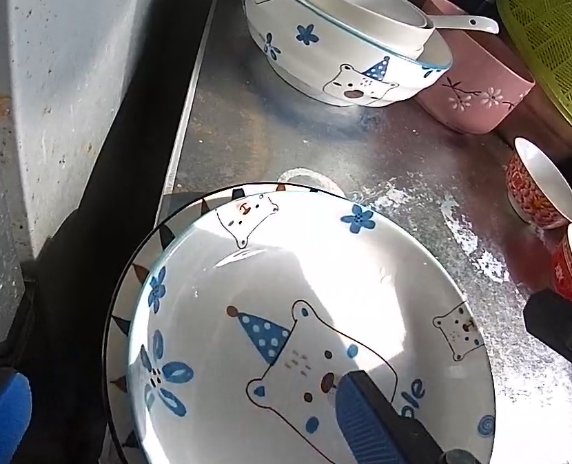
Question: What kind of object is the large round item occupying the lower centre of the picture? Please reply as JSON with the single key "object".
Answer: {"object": "plate"}

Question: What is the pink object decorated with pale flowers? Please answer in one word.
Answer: Bowl

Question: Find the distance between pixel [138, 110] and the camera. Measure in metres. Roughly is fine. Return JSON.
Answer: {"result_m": 0.37}

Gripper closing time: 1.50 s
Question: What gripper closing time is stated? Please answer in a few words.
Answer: 1.50 s

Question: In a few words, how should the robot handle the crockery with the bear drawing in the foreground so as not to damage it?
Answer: Grip the rim gently

